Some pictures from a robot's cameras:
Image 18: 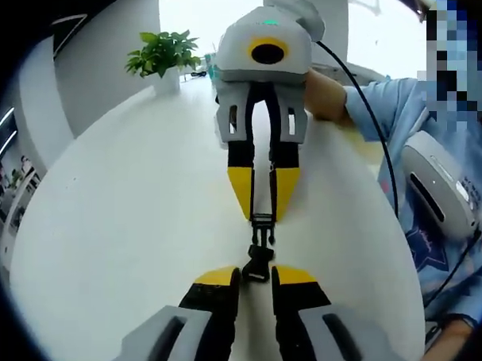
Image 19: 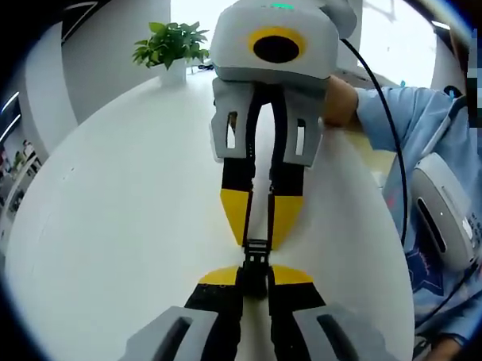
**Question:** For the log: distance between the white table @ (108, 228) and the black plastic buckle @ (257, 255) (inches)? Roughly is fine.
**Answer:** roughly 7 in

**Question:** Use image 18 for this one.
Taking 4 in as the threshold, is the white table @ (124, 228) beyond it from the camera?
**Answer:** yep

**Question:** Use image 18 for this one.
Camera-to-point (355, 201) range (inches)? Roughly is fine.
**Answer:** roughly 6 in

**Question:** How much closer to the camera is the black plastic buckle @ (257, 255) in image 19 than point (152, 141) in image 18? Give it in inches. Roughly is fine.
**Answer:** 7 in

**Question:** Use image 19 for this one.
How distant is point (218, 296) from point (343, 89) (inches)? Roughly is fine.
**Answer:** roughly 13 in

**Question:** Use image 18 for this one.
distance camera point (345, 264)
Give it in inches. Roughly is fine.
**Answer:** roughly 4 in

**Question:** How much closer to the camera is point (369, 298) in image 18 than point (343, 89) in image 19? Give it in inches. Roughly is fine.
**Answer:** 6 in

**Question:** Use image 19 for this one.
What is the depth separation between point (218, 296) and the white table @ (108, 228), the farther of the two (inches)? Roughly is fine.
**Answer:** roughly 3 in

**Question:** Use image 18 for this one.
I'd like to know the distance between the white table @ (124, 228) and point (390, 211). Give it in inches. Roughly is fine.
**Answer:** roughly 13 in

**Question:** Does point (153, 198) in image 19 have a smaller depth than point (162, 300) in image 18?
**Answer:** nope

